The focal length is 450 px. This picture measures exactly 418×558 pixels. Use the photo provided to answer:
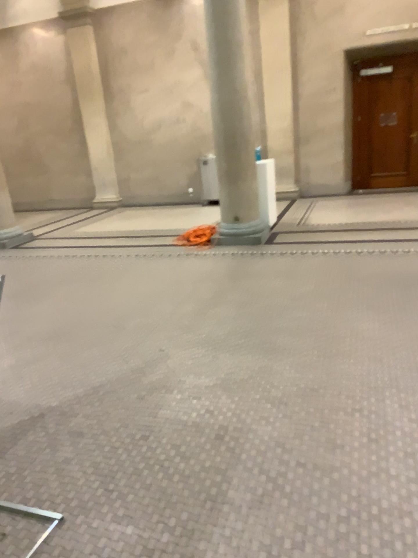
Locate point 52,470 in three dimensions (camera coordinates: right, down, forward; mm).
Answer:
(-758, 962, 2213)

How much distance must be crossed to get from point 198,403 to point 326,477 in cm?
88

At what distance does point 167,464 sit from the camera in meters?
2.19

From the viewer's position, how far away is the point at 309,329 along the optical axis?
11.3ft

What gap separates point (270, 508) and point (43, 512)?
38.1 inches

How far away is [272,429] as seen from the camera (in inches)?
93.1

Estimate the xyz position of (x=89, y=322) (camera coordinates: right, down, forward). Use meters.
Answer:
(-1.04, 0.43, 3.98)

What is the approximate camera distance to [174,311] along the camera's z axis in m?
4.06

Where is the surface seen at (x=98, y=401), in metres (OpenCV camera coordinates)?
(-0.67, 0.78, 2.78)

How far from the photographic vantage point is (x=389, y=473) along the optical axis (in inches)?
78.9

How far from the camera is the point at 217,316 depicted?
12.7ft

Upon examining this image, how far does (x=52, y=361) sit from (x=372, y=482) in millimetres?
2324

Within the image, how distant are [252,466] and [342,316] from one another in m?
1.81

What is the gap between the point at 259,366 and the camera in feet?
9.86

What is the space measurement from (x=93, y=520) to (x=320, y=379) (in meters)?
1.50

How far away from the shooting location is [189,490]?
2.02 meters

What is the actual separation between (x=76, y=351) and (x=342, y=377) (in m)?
1.96

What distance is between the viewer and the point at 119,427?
8.20 feet
